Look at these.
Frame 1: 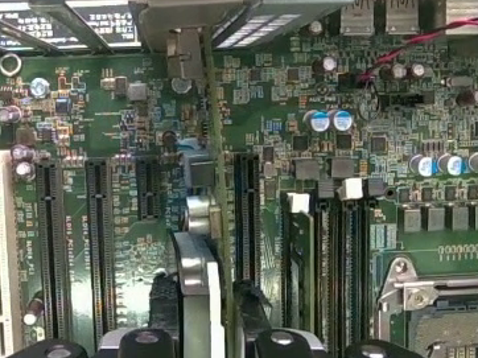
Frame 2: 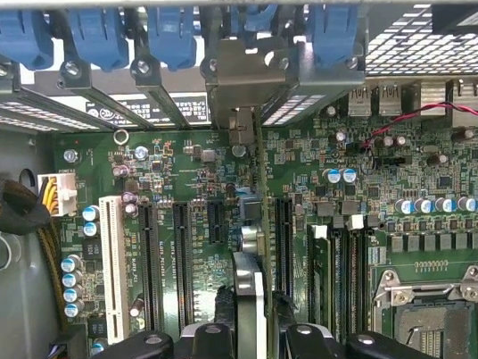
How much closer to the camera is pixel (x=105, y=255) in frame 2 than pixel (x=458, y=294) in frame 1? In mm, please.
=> 42
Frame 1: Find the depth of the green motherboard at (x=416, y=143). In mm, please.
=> 231
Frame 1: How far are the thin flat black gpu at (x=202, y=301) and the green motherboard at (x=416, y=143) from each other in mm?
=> 136
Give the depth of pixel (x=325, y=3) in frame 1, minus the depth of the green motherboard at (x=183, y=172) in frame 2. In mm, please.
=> -105
